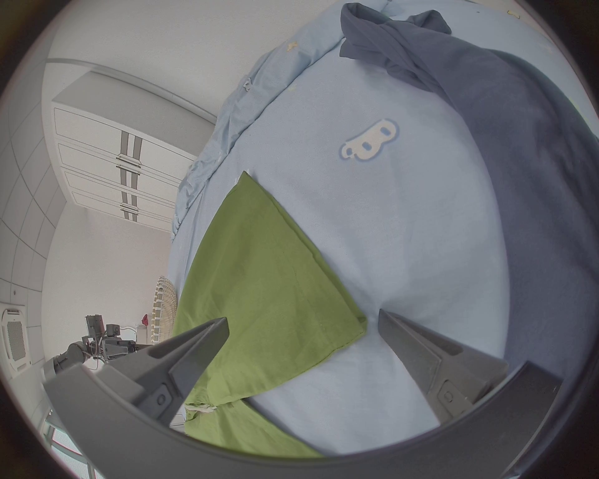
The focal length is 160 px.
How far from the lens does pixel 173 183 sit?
117.6 cm

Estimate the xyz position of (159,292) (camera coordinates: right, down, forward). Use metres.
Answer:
(-0.444, 0.166, 0.401)

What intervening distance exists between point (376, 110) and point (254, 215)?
0.571 feet

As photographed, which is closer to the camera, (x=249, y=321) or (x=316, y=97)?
(x=249, y=321)

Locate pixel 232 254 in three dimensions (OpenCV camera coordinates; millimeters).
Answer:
(-83, 19, 195)

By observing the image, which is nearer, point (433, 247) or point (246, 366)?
point (433, 247)

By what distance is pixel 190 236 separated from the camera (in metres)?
0.513

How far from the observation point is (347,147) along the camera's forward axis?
0.424 ft

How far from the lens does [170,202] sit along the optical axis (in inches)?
54.87

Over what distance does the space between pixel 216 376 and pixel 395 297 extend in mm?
222

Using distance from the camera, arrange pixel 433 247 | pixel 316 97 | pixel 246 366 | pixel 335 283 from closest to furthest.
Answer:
pixel 433 247 → pixel 335 283 → pixel 246 366 → pixel 316 97

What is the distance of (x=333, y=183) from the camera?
0.130 meters

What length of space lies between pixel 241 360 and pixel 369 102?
0.286 metres

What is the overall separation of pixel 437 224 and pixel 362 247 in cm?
4.8

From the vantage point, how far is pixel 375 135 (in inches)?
4.37

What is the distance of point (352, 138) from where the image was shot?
0.417ft

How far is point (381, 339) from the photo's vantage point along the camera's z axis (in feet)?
0.255

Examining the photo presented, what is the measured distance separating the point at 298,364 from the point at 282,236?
109 mm

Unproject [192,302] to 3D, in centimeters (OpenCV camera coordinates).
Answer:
(-15.1, 9.0, 19.6)

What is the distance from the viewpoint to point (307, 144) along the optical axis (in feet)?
0.556

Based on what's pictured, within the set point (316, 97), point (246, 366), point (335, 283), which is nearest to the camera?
point (335, 283)

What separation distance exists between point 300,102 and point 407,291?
0.296m

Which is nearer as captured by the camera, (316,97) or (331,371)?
(331,371)
